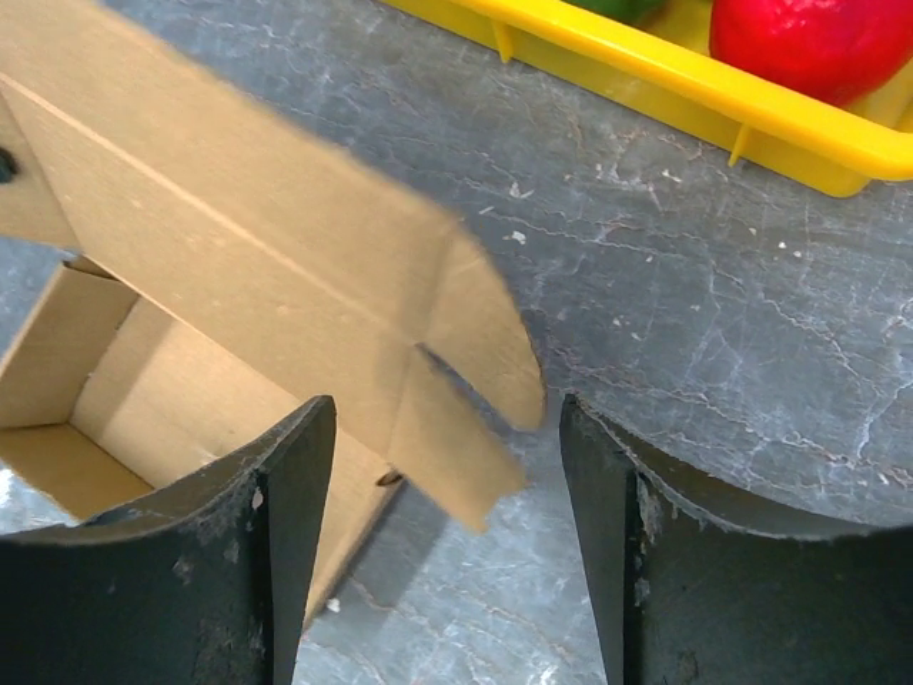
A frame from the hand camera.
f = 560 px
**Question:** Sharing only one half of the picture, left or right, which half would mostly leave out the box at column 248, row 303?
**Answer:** Right.

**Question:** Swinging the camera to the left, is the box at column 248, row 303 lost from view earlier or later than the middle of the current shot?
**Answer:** Later.

